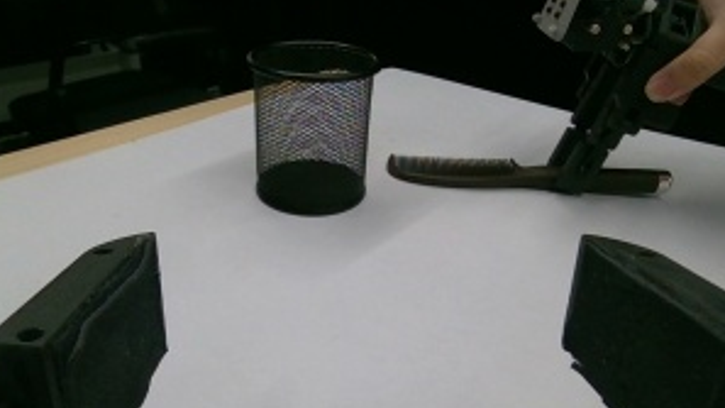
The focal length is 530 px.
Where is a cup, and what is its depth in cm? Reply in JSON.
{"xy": [313, 123], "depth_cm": 34.0}
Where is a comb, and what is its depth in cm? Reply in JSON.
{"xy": [460, 169], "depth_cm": 42.1}
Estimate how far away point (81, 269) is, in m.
0.085
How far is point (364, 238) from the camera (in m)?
0.357
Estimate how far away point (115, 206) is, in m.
0.381
